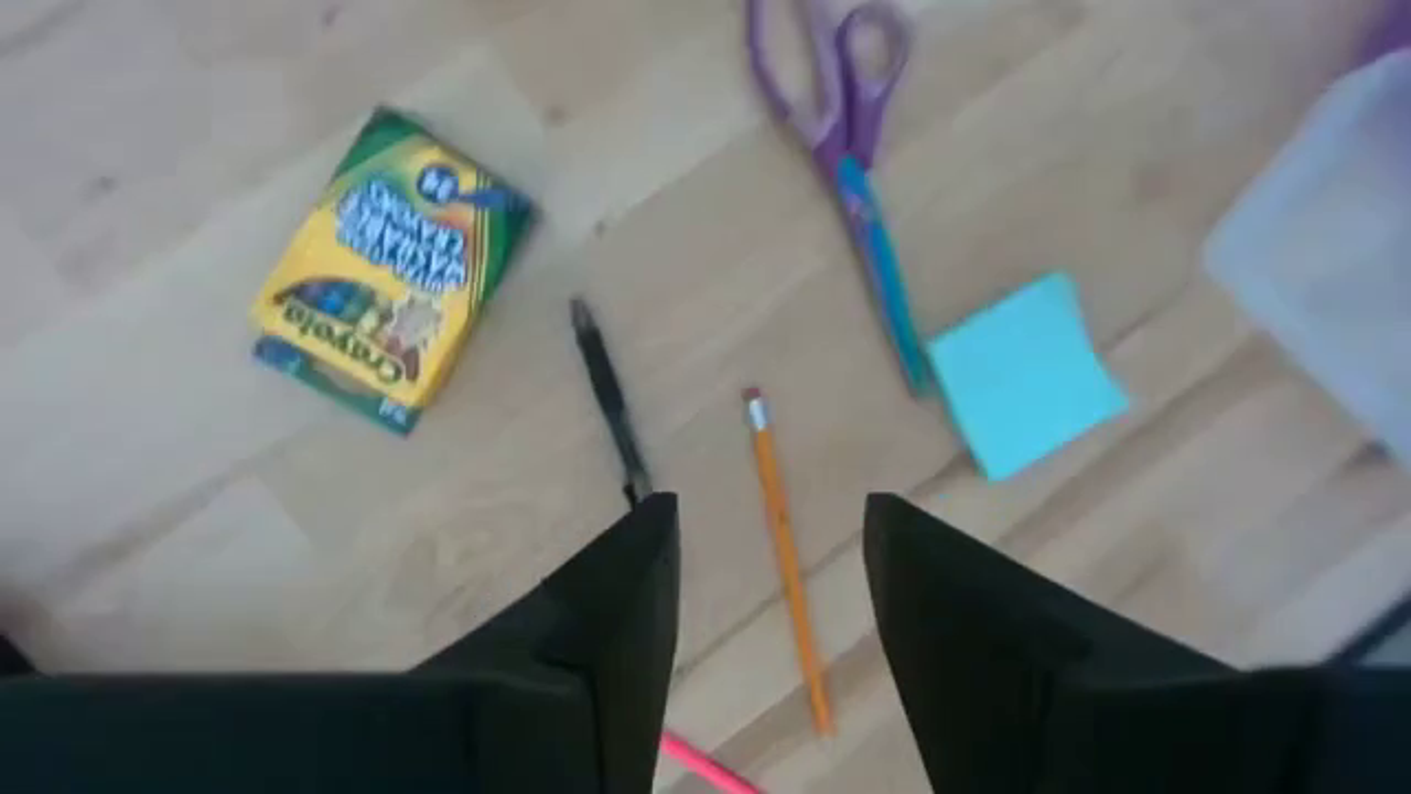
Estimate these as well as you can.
Query: What's the as-the-crow-flies distance from the purple-handled scissors at (841, 131) to the yellow-green crayon box at (384, 279)? Answer in cm. Leave out the unit.
Result: 20.6
Query: What's the z-distance of the purple-handled scissors from the camera? Answer in cm. Leave out the unit.
Result: 32.2
Query: Compute the depth of the yellow-green crayon box in camera coordinates. Answer in cm. Leave out the unit.
Result: 28.0
Query: Give me a length estimate for the yellow-green crayon box. Answer in cm. Leave out the unit.
Result: 11.4
